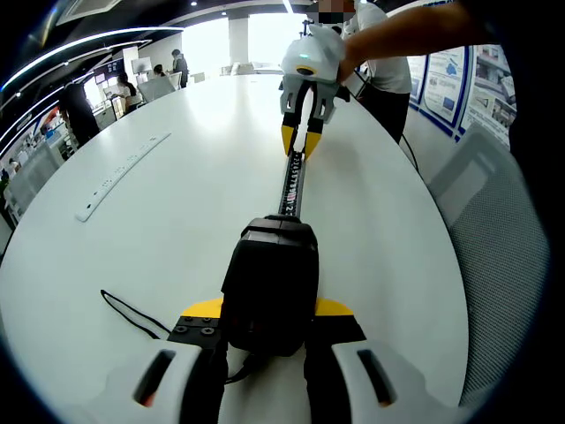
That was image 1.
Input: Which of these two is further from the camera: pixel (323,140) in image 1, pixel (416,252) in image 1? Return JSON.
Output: {"result": "pixel (323,140) in image 1"}
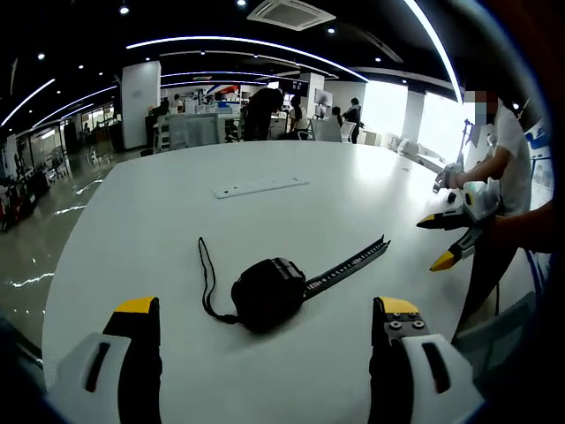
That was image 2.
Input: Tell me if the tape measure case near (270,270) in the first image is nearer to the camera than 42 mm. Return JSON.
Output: {"result": false}
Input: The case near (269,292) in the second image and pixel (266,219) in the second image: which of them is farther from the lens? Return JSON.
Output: {"result": "pixel (266,219) in the second image"}
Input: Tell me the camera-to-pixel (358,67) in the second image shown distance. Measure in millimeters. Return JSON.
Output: {"result_mm": 4067}
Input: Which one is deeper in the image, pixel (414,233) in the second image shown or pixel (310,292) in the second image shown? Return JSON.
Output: {"result": "pixel (414,233) in the second image shown"}
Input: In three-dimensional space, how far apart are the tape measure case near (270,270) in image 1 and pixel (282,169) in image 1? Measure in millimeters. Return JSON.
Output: {"result_mm": 210}
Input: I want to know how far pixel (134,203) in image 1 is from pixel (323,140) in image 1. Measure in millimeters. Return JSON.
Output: {"result_mm": 360}
